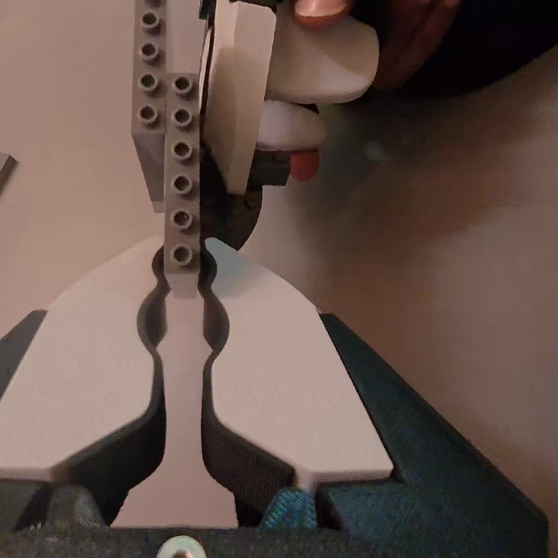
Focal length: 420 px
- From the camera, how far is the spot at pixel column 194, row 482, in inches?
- 8 inches
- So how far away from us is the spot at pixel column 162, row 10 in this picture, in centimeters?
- 10 centimeters
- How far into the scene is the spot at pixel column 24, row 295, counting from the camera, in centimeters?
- 24 centimeters
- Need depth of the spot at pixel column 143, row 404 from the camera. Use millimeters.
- 70 millimeters
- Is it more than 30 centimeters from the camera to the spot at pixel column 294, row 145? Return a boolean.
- False
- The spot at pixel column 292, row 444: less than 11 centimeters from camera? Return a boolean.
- True
